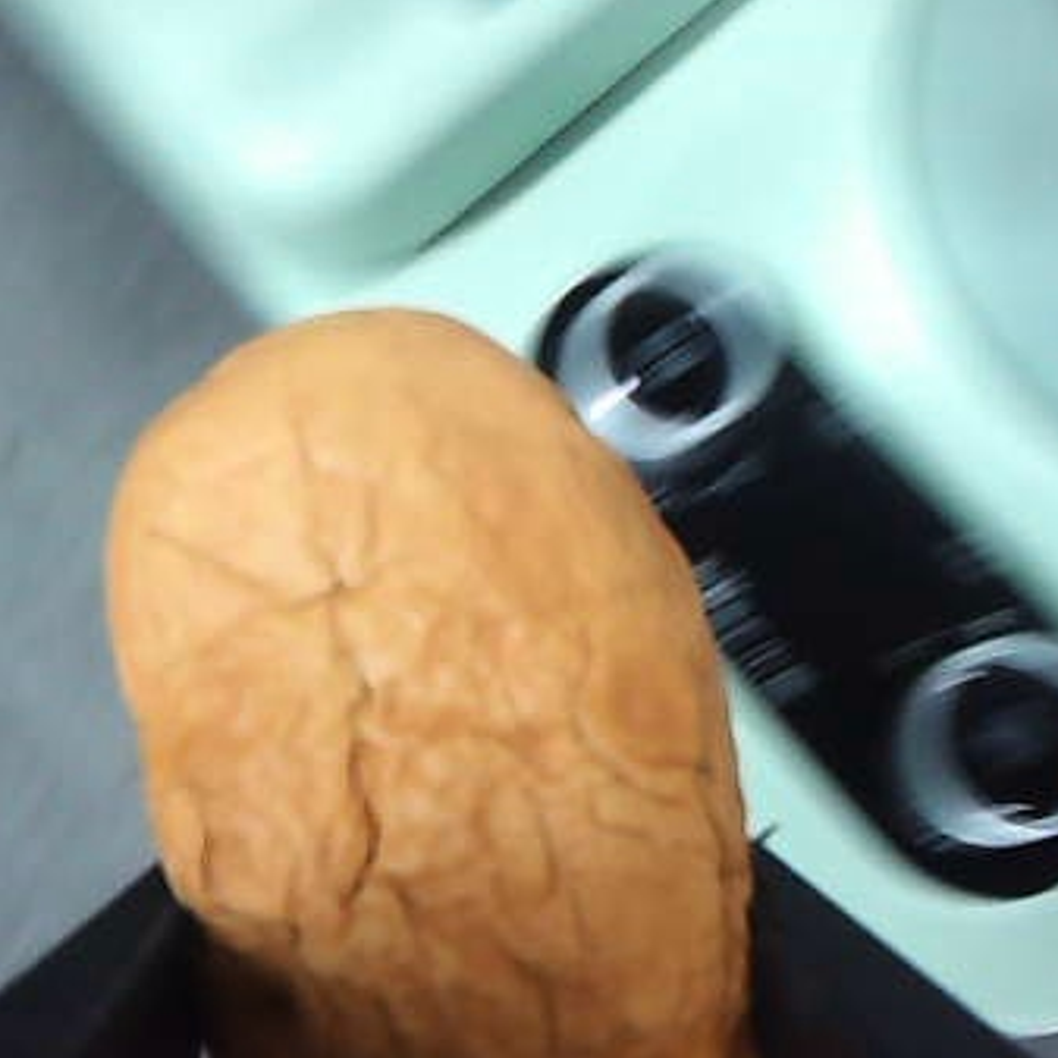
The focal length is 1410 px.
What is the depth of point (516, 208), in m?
0.271
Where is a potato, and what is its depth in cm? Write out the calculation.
Location: (441, 783)
Opposite edges: (173, 893), (740, 770)
Apparent span = √((740 - 173)² + (893 - 770)²) = 580 px
Actual span ≈ 4.5 cm
Distance from the camera = focal length × actual span / apparent span = 1410 × 4.5 / 580 = 10.9 cm
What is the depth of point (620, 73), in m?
0.269
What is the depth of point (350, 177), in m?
0.243
